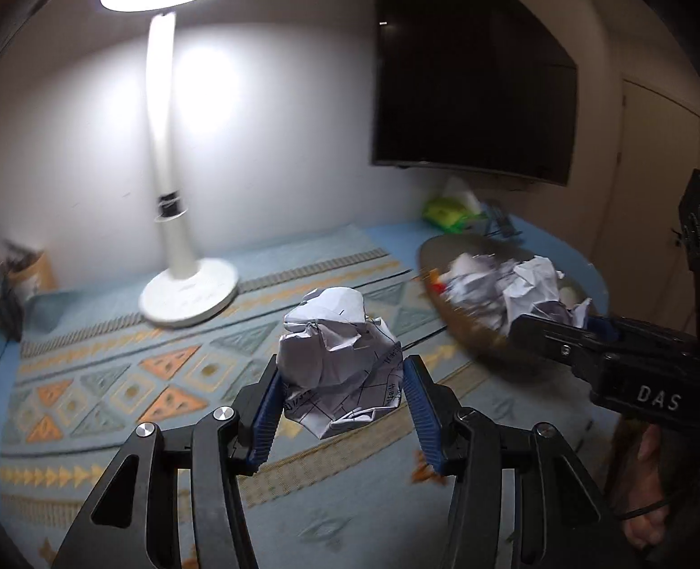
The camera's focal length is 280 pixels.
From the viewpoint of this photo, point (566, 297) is 0.278 m away.
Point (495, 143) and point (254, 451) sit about 0.659 m from each other.
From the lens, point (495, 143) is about 0.492 m away.
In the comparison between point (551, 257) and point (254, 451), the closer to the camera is point (254, 451).
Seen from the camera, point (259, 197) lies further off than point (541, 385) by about 0.189 m.
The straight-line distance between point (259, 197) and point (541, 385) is 0.494 m.
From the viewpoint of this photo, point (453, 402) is 0.084 m away.
